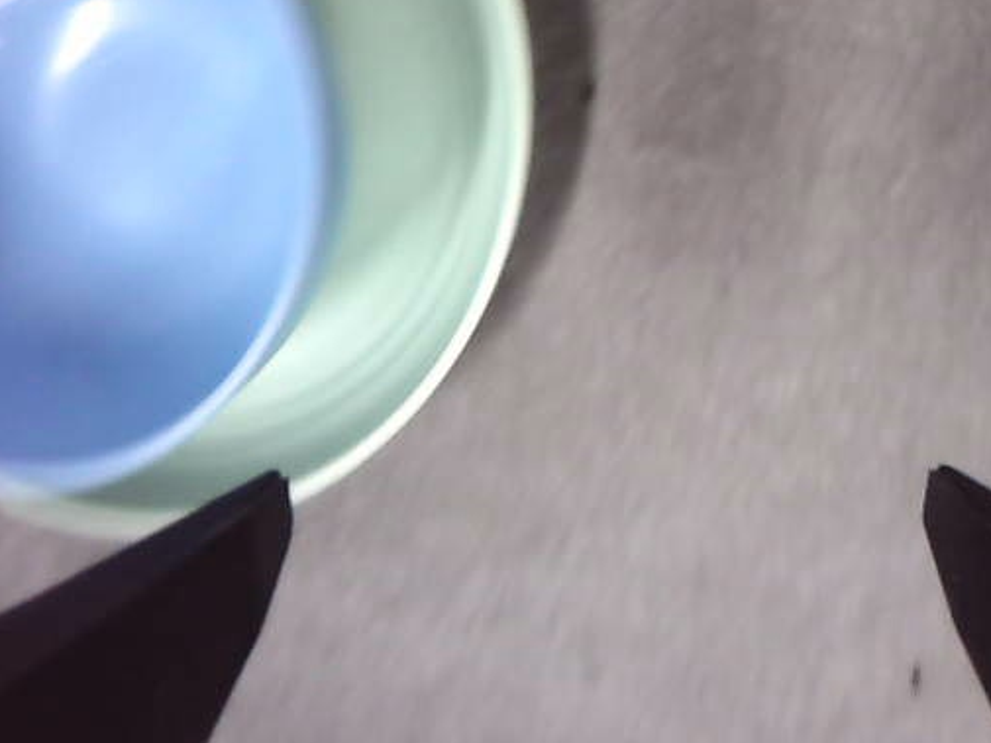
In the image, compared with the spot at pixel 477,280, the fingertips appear lower.
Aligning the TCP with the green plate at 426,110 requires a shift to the left.
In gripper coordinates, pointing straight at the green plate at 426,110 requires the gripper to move up.
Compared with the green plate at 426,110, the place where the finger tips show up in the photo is lower.
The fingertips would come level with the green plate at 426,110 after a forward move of 124 millimeters.
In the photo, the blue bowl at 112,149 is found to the left of the gripper.
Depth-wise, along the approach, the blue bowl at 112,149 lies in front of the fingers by 129 millimeters.
